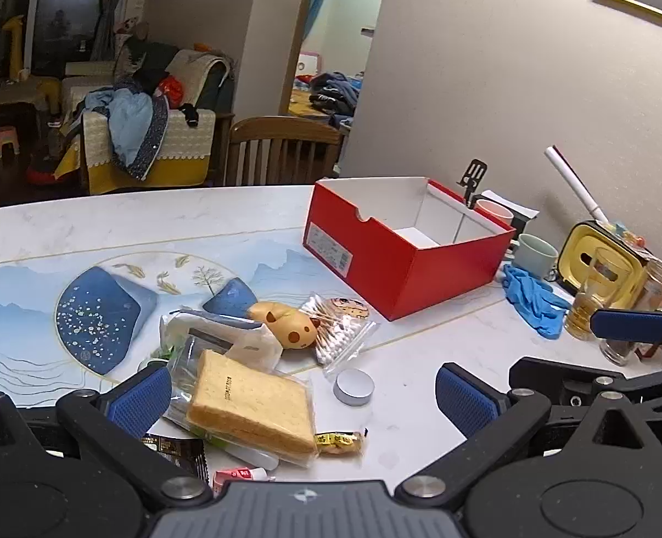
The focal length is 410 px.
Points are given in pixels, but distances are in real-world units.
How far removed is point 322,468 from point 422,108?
1140 millimetres

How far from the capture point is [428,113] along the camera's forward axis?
1.181 meters

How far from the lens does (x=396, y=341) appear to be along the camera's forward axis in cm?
50.1

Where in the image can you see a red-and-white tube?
[246, 475]

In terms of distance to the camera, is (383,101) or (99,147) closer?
(383,101)

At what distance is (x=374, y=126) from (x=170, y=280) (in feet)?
3.527

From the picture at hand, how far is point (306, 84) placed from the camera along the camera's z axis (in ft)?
15.920

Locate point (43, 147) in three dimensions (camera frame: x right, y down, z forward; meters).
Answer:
(-2.131, -0.913, 2.423)

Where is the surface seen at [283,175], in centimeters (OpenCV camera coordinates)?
(-29.1, -57.8, 249.6)

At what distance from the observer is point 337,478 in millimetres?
319

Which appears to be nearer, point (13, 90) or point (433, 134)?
point (433, 134)

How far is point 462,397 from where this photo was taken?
0.120m

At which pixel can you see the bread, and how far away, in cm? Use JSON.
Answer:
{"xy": [254, 410], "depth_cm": 30.4}

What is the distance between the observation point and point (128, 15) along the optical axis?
3603 mm

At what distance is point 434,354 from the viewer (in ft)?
1.624

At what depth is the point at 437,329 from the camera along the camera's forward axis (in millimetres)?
545

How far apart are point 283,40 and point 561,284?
2039mm

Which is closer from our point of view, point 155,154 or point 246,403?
point 246,403

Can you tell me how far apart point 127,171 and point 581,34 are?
74.65 inches
